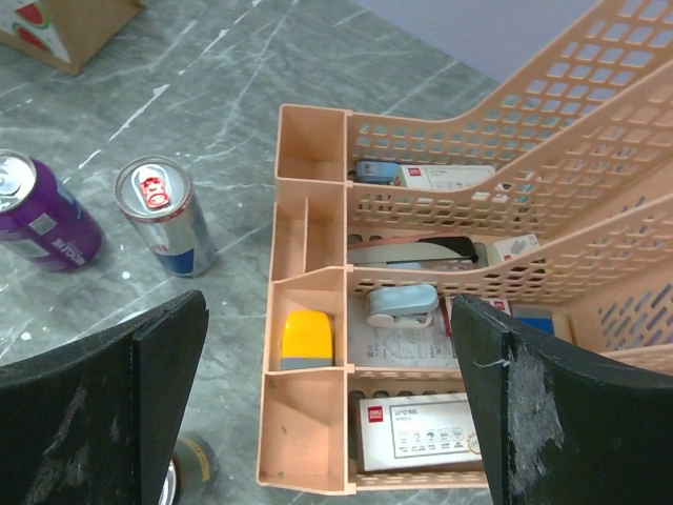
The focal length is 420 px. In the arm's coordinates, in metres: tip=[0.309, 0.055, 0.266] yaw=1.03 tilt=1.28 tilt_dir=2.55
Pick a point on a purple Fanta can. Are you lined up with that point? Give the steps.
Purple Fanta can: pixel (47, 228)
Going straight down, the gripper lands at: (303, 367)
Gap right in the image ~ -0.204 m
Gap up in the image ~ 0.095 m
Image right, in the arm's axes = (cos(yaw), sin(yaw)) = (cos(1.03), sin(1.03)) = (0.515, 0.857)
Image up, in the arm's axes = (-sin(yaw), cos(yaw)) = (-0.857, 0.515)
Move = gap right * image right + gap up * image up = -0.204 * (0.515, 0.857) + 0.095 * (-0.857, 0.515) = (-0.186, -0.126) m
New position = tip + move = (0.309, 0.055) + (-0.186, -0.126) = (0.123, -0.071) m
Length of the move = sqrt((-0.186)**2 + (-0.126)**2) = 0.225 m
Lined up (within 0.02 m)? 0.225 >= 0.02, so no
